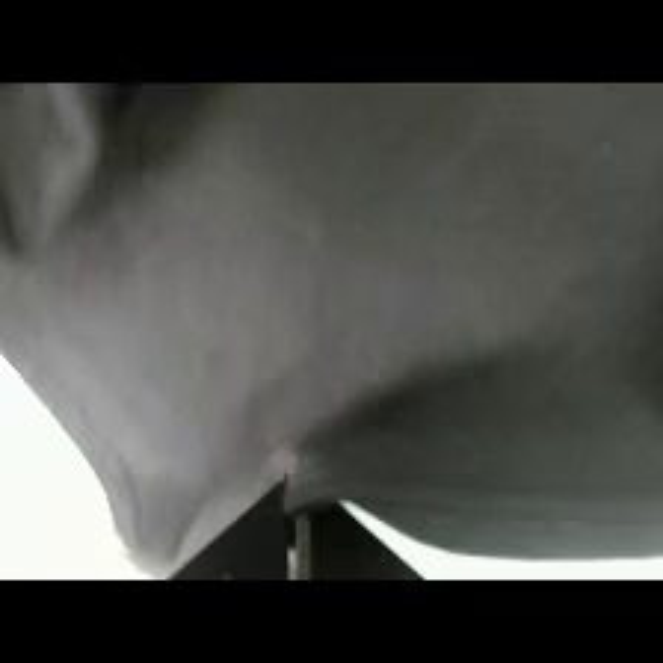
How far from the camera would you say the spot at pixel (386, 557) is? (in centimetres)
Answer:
Approximately 14.0 centimetres.
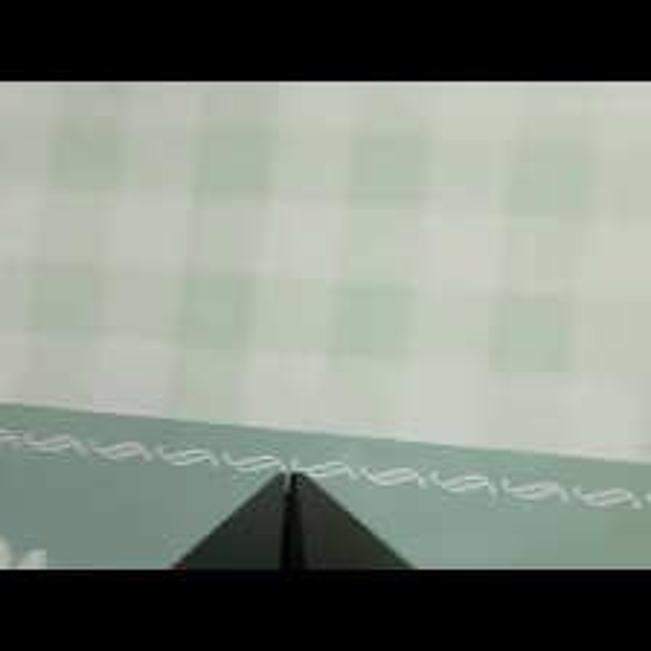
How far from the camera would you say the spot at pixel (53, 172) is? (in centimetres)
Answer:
Approximately 37.5 centimetres.
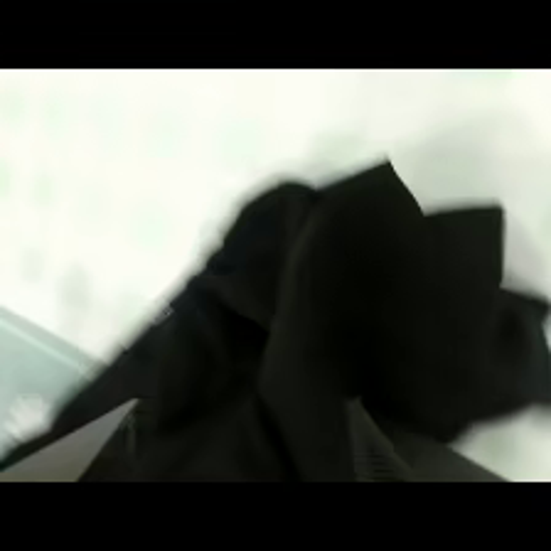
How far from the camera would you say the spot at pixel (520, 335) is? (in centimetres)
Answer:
Approximately 27.9 centimetres.
